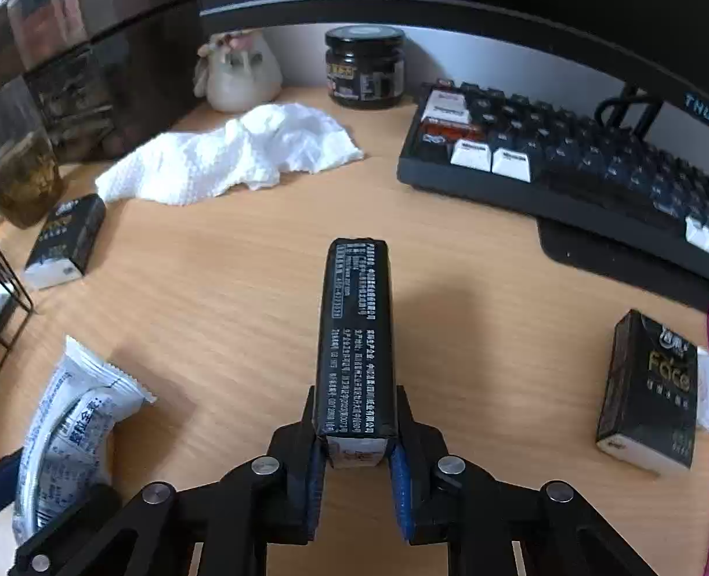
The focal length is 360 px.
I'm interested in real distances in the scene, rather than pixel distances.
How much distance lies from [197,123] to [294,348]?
0.820ft

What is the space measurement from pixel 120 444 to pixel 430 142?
0.22m

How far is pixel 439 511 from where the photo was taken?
0.07 meters

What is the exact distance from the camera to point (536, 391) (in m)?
0.13

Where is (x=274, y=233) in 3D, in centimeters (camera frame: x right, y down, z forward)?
(-4.2, -2.9, 18.4)

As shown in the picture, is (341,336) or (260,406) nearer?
(341,336)

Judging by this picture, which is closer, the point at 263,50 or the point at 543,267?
the point at 543,267

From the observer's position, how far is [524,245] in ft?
0.57

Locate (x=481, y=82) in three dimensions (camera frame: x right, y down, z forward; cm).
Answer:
(11.1, -18.2, 26.2)

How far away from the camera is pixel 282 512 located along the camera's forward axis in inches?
2.58

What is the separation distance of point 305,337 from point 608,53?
18.2 centimetres

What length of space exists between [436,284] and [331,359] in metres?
0.09

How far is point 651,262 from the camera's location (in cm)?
16.1

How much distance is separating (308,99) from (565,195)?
0.23 meters

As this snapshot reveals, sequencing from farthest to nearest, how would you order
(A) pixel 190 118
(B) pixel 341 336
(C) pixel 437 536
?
(A) pixel 190 118
(B) pixel 341 336
(C) pixel 437 536

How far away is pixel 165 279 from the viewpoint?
0.552 ft

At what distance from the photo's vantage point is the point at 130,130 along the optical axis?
0.24m

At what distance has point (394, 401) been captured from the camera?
0.08 meters

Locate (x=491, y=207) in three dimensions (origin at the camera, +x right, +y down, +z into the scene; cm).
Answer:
(7.8, -4.7, 19.2)

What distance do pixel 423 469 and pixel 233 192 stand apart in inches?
7.50

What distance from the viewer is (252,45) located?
242 mm

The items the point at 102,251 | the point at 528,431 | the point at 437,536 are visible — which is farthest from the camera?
the point at 102,251

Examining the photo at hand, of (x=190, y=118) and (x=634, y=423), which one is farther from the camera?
(x=190, y=118)
